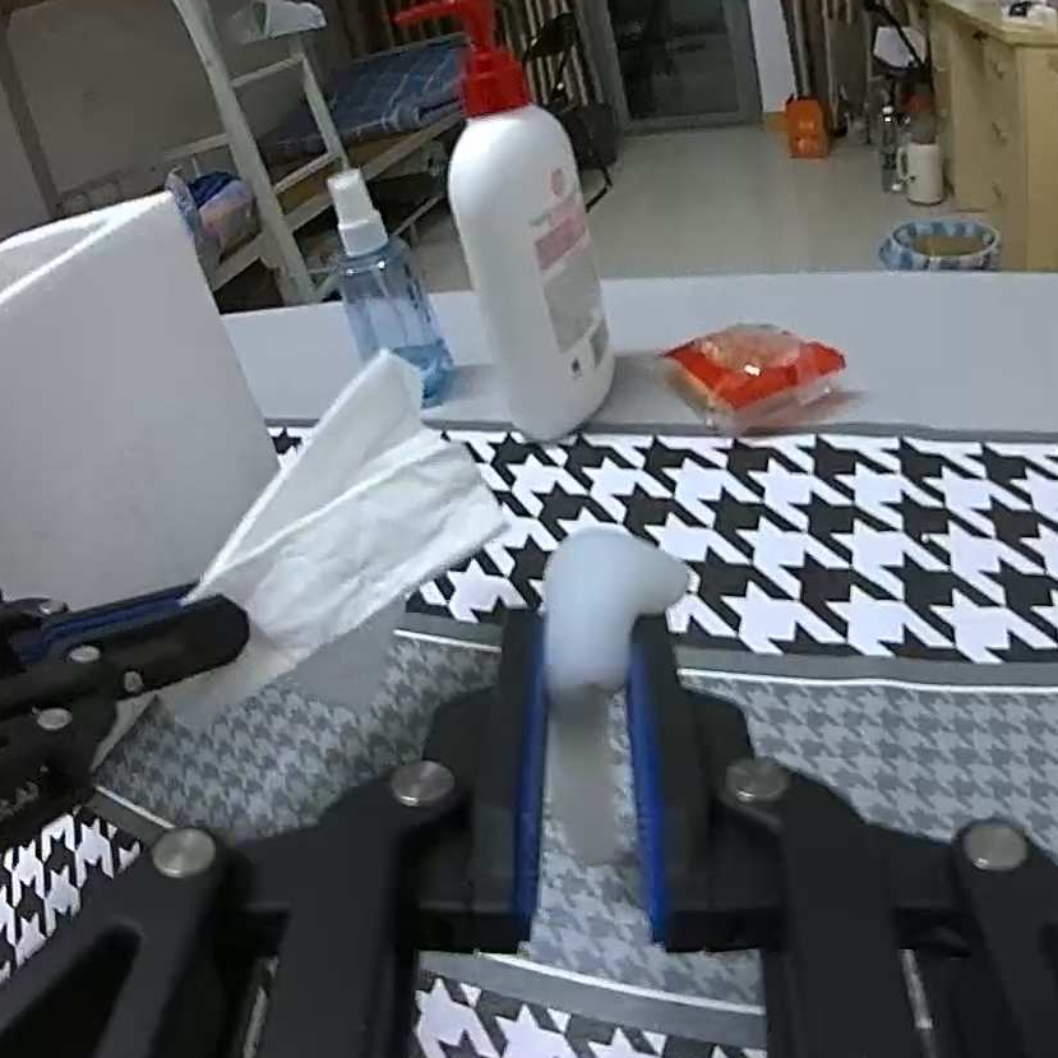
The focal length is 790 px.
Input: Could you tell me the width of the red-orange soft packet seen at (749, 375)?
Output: 7.5 centimetres.
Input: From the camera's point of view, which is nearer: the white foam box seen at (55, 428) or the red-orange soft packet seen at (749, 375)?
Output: The white foam box.
